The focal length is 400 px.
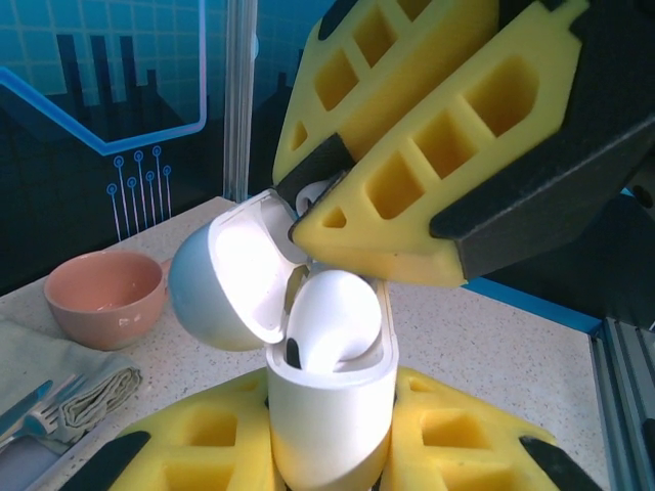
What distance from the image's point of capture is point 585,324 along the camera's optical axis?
0.637 metres

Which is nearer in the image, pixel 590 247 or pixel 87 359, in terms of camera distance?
pixel 87 359

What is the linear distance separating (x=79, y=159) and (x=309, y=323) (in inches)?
23.47

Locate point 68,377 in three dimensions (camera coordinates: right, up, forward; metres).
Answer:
(-0.254, -0.130, 0.386)

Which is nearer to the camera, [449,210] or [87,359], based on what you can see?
[449,210]

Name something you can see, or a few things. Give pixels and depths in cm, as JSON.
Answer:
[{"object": "case lid", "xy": [235, 281], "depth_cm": 6.9}, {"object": "charging case", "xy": [330, 414], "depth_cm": 5.5}]

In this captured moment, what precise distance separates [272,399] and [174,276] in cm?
2.9

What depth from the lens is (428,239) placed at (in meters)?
0.066

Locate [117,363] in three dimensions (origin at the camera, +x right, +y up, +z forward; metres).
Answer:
(-0.196, -0.111, 0.368)

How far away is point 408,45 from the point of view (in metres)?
0.074

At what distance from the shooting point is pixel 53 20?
1.492 feet

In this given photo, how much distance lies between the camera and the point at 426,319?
1.877 feet

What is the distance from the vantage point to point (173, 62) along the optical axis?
622 mm

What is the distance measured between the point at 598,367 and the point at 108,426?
604 mm

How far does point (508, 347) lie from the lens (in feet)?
1.786

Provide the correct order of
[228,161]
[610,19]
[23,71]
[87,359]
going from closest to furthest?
1. [610,19]
2. [87,359]
3. [23,71]
4. [228,161]

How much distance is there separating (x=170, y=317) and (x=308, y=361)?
493 mm

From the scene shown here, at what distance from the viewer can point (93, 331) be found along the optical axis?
1.322ft
